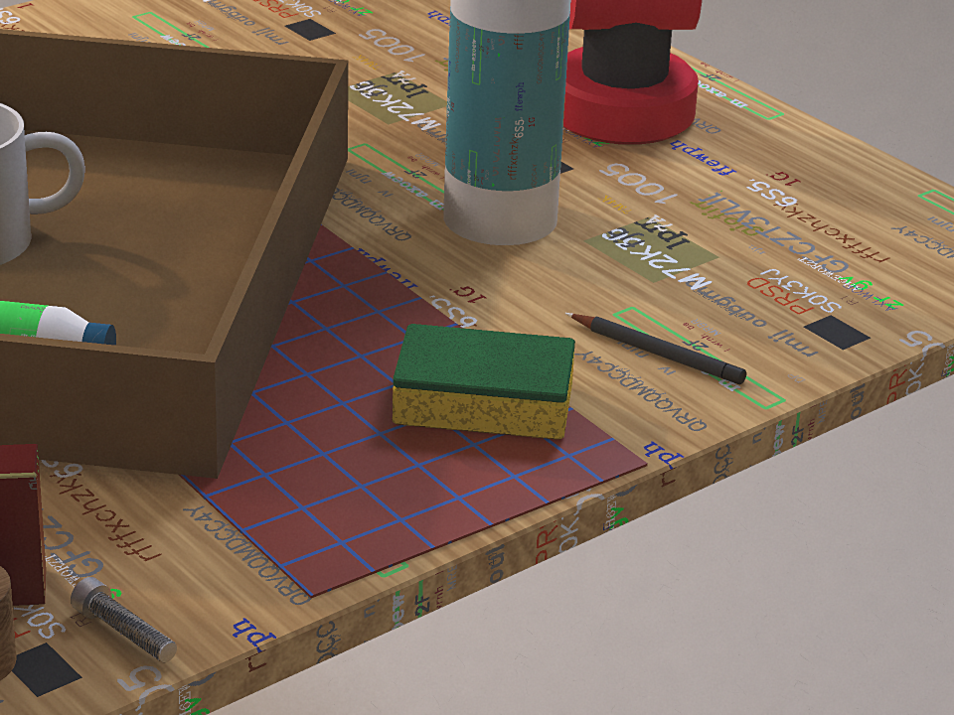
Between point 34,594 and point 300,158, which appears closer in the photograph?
point 34,594

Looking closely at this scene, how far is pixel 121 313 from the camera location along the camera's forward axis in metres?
1.471

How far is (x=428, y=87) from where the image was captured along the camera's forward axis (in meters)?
1.776

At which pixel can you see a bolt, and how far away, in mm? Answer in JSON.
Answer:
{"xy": [120, 618], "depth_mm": 1198}

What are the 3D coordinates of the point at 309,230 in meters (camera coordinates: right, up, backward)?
(-0.107, 0.081, -1.543)

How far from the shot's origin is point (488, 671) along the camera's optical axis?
2.459 m

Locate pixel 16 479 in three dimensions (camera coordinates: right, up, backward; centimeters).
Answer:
(-22.7, -6.0, -118.5)

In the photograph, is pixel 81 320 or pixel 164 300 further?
pixel 164 300

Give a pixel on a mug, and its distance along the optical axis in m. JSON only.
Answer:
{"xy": [16, 181], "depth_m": 1.503}

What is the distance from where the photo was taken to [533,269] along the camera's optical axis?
1.546m

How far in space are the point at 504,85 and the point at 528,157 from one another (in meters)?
0.054

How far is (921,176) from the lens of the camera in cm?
168.2

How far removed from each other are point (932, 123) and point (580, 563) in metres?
1.280

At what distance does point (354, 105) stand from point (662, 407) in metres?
0.443

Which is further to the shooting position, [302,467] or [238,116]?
[238,116]

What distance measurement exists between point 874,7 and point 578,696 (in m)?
1.897

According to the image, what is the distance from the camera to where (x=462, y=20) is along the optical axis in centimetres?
150.7

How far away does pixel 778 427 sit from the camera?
4.620 feet

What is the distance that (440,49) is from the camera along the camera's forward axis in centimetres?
183.7
